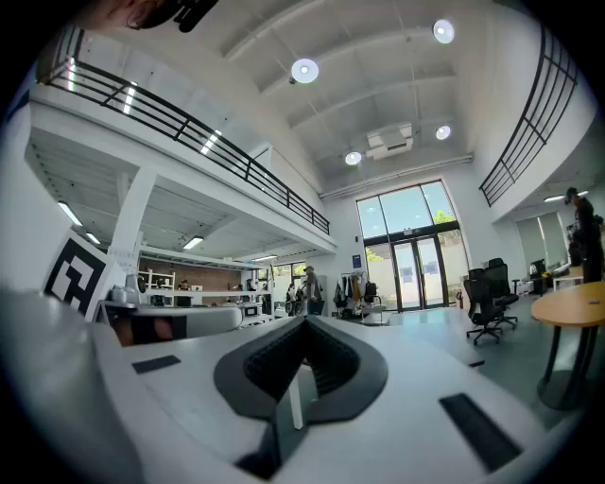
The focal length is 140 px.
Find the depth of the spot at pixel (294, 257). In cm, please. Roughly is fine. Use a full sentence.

Along the camera's viewing axis, the spot at pixel (294, 257) is 634 cm out.

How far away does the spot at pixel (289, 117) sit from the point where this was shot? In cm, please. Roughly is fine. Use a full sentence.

The camera is separated from the spot at pixel (289, 117) by 371 cm.

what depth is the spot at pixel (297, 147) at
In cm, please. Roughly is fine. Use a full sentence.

The spot at pixel (297, 147) lies at roughly 449 cm from the camera.

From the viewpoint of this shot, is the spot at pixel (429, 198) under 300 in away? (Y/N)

Y

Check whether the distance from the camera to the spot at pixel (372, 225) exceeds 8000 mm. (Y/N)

N

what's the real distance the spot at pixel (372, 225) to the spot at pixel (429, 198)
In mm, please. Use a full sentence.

The spot at pixel (372, 225) and the spot at pixel (429, 198) are 2476 mm apart.

